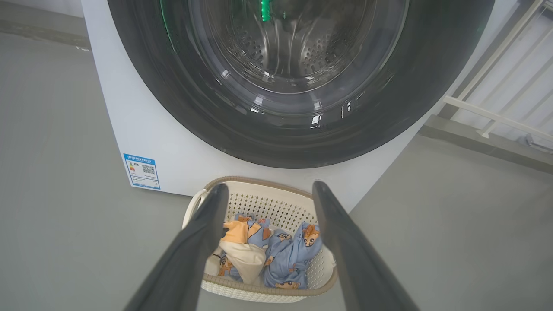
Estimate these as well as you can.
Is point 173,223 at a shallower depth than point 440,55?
nope
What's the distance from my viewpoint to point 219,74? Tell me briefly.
From the lens, point 219,74 is about 34.3 cm away.
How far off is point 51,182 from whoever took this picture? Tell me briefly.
The distance between the lens and point 51,182 is 48.0 cm.
